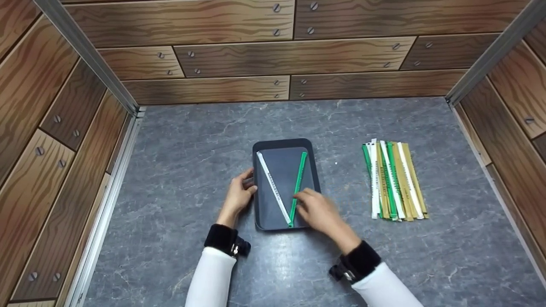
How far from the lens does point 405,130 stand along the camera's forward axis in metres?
0.772

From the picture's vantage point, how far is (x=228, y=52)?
70.0 cm

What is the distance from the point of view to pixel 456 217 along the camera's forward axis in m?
0.629

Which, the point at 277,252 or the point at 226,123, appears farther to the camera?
the point at 226,123

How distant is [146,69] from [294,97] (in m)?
0.512

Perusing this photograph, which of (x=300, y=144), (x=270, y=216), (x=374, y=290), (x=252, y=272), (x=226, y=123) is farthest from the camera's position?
(x=226, y=123)

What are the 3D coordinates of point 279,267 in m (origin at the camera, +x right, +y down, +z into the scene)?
(0.037, 0.301, 0.584)

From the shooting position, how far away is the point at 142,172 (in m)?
0.738

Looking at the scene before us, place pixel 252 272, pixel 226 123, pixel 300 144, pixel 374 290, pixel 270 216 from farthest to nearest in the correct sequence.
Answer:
pixel 226 123 > pixel 300 144 > pixel 270 216 > pixel 252 272 > pixel 374 290

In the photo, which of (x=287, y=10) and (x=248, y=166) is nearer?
(x=287, y=10)

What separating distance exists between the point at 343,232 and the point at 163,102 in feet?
2.521

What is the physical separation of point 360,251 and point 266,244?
23.8cm

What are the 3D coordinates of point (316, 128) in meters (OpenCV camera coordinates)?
(0.178, -0.069, 0.788)

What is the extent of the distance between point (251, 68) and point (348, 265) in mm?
616

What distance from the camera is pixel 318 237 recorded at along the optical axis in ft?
2.025

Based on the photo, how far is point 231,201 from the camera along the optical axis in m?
0.567

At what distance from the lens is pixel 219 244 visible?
515mm

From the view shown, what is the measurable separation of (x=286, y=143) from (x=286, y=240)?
0.916 feet

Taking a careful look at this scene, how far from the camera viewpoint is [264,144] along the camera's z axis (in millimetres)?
719

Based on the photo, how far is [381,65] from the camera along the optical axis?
0.739m

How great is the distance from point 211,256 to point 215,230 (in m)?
0.057

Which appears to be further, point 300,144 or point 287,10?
point 300,144

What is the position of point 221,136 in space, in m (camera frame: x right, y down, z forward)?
(-0.144, -0.040, 0.788)
